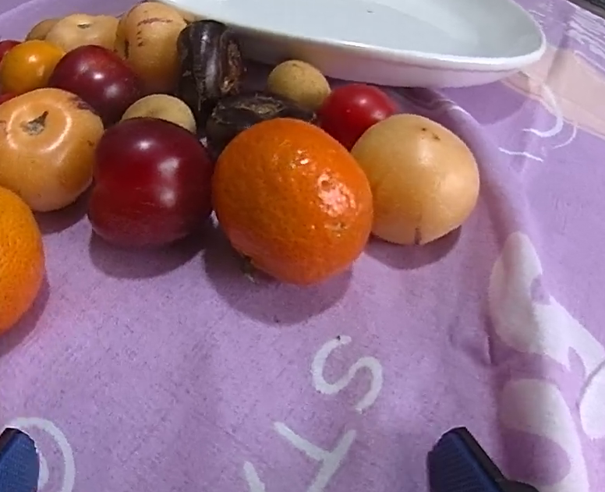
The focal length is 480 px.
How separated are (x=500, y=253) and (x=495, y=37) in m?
0.21

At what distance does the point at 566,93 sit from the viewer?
0.29m

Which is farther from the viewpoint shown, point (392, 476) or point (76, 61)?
point (76, 61)

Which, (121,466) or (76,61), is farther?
(76,61)

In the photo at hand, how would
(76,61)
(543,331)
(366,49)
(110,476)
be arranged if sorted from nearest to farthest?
(110,476), (543,331), (76,61), (366,49)

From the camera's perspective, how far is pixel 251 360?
0.13m

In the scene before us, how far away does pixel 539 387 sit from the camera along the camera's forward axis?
0.11 metres

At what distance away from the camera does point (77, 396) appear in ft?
0.37

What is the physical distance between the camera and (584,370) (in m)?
0.14

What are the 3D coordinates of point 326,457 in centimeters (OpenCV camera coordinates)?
(0.7, 5.3, 11.2)

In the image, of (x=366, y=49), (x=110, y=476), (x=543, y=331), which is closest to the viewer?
(x=110, y=476)

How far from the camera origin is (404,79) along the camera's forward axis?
0.21m

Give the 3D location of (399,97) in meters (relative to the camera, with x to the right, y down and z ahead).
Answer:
(0.050, -0.075, 0.232)

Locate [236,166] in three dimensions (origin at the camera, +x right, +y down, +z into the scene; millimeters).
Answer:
(-17, -21, 124)

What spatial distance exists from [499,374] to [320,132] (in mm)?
86

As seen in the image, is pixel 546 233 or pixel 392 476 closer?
pixel 392 476

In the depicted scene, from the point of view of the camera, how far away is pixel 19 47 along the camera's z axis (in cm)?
17.8

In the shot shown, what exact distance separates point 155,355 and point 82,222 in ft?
0.20

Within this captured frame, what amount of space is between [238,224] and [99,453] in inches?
2.76

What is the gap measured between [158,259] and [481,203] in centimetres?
12.1

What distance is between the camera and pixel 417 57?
0.626ft

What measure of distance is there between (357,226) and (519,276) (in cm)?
6.0

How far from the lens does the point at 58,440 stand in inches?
4.10
